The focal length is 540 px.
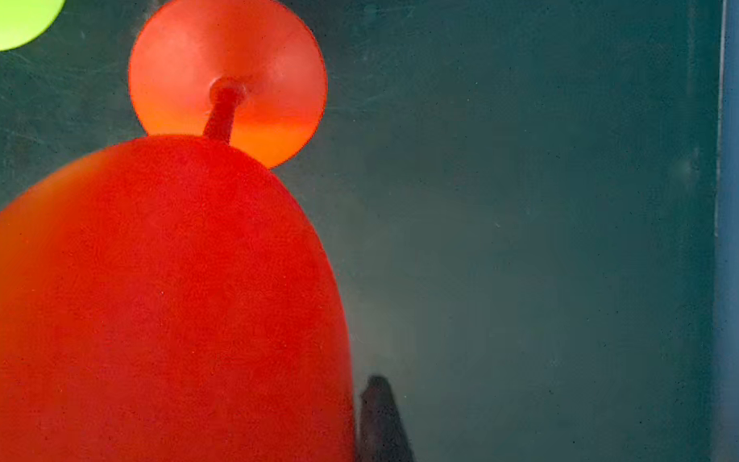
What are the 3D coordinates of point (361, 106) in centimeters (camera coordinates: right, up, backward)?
(-0.5, 6.4, -28.8)

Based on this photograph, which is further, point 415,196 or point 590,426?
point 590,426

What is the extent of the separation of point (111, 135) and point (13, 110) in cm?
4.7

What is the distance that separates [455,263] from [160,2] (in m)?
0.21

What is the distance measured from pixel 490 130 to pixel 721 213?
166 millimetres

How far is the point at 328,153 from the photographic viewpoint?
290mm

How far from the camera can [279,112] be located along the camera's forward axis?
0.534 ft

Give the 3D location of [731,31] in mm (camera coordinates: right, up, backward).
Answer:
(224, 117, -330)

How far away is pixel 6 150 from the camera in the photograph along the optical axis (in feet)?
0.83

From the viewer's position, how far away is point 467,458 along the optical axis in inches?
13.98

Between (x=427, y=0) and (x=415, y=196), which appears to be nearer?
(x=427, y=0)

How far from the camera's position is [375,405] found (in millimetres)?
91

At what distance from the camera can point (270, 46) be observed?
0.15 m

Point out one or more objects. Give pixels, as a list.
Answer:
- red wine glass (109, 326)

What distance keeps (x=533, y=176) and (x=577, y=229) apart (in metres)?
0.04

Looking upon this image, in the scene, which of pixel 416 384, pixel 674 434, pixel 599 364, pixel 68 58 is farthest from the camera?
pixel 674 434

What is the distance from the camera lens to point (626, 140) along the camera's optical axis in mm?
328

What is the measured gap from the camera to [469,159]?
30.9 centimetres
